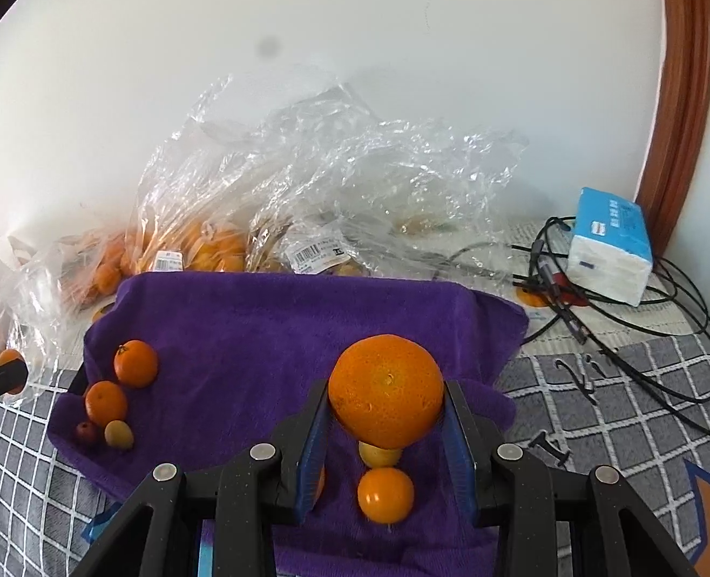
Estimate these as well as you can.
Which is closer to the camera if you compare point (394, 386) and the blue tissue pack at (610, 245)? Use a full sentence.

When point (394, 386) and the blue tissue pack at (610, 245) are compared by distance to the camera, the closer is point (394, 386).

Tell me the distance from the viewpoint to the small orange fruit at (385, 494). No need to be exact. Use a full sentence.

Relative to the camera, the small orange fruit at (385, 494) sits at a depth of 15 centimeters.

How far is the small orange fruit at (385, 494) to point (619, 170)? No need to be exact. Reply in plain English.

Straight-line distance, the small orange fruit at (385, 494) to point (619, 170): 48 centimeters.

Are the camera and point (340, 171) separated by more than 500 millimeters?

no

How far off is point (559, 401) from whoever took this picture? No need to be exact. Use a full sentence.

The estimated depth of point (559, 401) from the camera is 19 centimeters.

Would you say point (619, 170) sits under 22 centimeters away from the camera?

no

